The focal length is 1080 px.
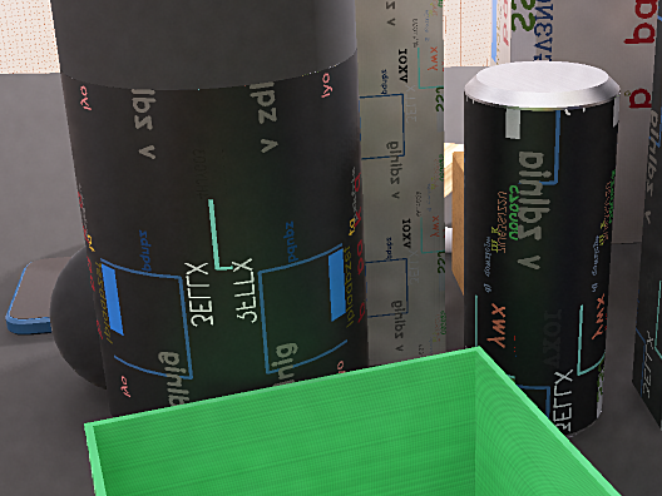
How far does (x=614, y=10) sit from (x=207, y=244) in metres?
0.302

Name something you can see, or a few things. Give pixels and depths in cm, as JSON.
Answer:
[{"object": "can", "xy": [541, 229], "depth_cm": 36.2}]

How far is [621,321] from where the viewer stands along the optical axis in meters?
0.488

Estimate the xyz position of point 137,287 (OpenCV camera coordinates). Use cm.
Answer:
(-5.6, 1.1, 31.4)

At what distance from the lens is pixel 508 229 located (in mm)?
367

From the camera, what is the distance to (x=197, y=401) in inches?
12.70

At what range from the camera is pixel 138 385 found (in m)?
0.330

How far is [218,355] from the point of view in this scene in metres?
0.316

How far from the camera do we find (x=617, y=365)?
0.451 metres

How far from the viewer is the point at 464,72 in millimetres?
939

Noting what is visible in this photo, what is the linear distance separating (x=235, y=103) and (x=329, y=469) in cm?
11.9

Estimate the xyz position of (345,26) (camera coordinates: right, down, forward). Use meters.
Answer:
(0.004, -0.063, 0.306)

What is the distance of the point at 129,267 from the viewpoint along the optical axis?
31.3 cm
